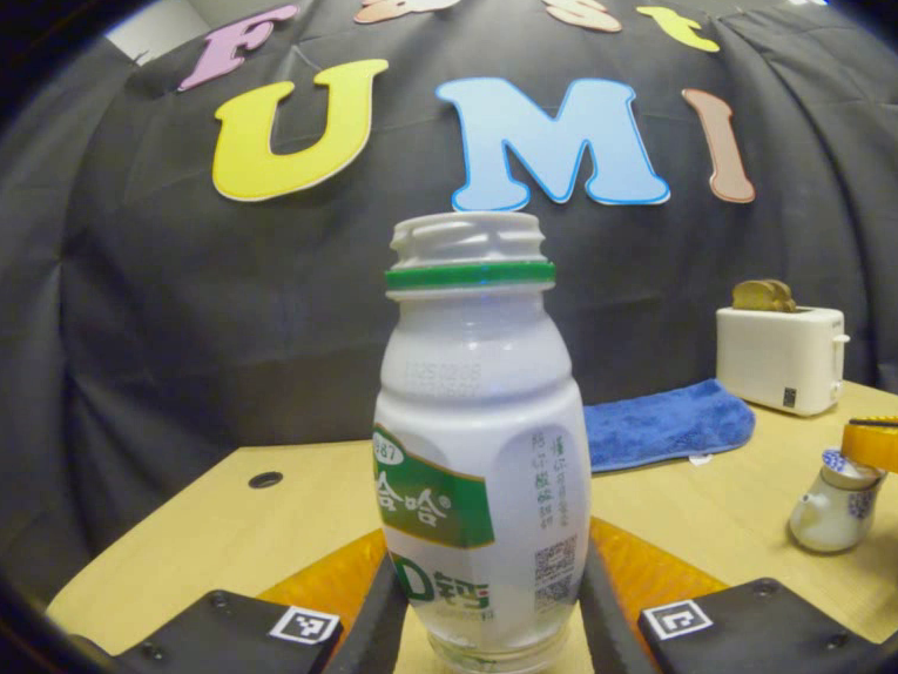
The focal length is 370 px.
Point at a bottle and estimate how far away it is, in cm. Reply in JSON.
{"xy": [478, 436], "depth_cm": 7.2}
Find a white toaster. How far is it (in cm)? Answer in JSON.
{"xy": [781, 348], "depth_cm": 43.0}
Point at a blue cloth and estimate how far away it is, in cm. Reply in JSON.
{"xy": [687, 422], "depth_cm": 40.5}
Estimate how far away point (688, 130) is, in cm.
53.1
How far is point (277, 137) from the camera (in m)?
0.45
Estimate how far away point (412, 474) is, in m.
0.08
